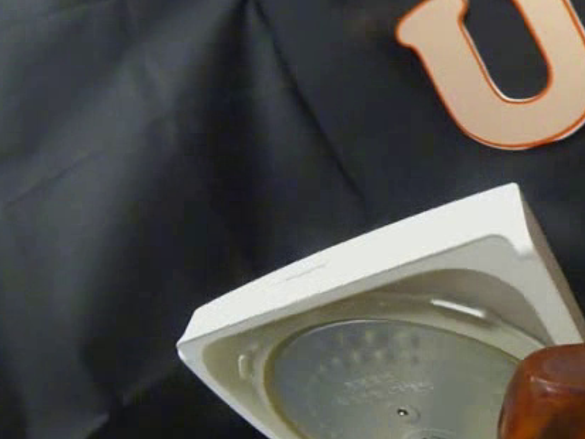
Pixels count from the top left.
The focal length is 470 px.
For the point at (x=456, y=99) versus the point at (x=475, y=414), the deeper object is the point at (x=456, y=99).
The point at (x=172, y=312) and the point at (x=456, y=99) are 0.688 m apart.
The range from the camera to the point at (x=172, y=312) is 0.893 m.
